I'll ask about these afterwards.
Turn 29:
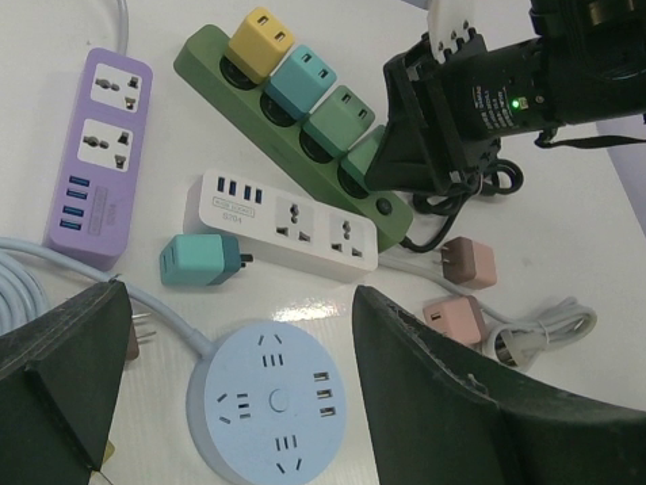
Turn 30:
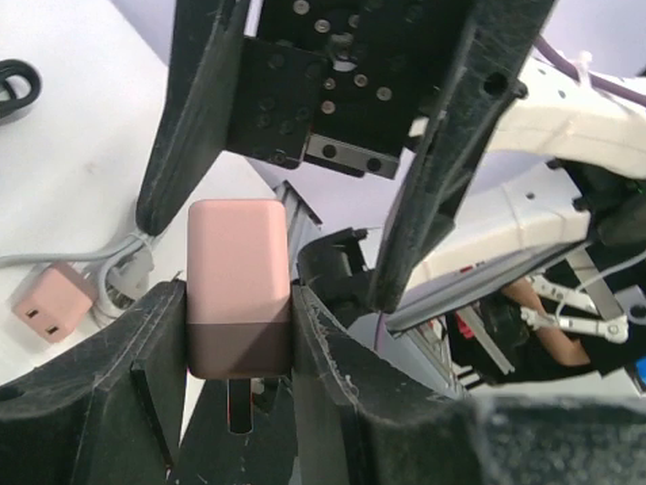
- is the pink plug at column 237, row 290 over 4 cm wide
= no
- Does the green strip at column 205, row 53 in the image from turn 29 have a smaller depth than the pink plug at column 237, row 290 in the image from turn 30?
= no
